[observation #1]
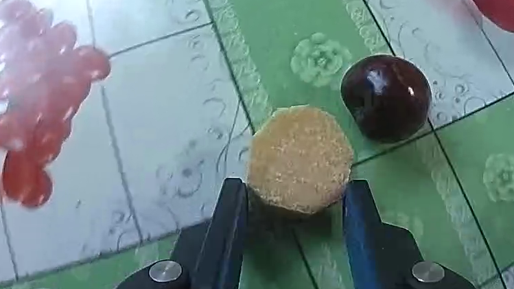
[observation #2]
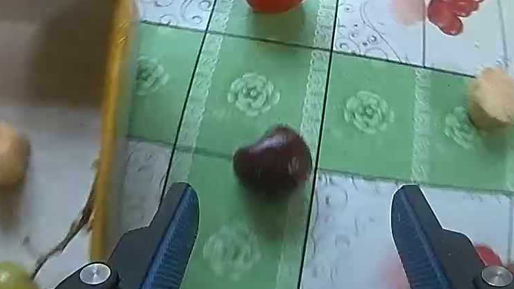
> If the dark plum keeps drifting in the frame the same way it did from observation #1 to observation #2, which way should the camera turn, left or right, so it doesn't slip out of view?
Left
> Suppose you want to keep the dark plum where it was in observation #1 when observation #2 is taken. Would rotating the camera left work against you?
No
